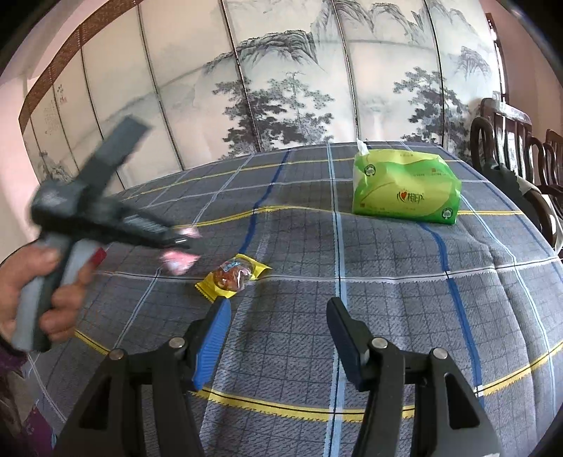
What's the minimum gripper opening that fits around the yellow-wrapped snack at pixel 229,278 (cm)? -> approx. 2.9 cm
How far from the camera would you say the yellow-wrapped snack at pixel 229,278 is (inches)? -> approx. 7.3 in
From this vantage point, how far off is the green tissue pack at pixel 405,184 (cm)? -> approx. 20.0 cm
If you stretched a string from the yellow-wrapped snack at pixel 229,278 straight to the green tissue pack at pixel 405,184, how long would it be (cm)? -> approx. 20.5 cm
